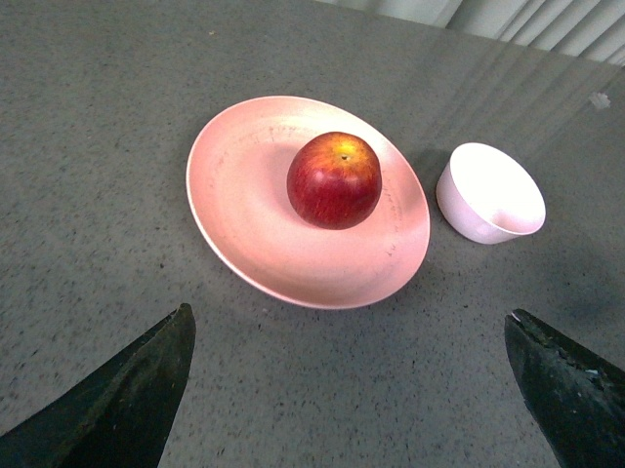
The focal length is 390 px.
The apple at (335,175): nearer than 9 cm to the end effector's fingertips?
No
side-to-side offset of the plate at (303,263) from fingertips
About 1.6 cm to the left.
Which way, and how far, should the hand shift sideways to be centered on the bowl at (489,197)?
19.7 cm to the right to line up with the bowl at (489,197).
find the forward offset of the bowl at (489,197) from the fingertips along the approach axis
Roughly 33.5 cm.
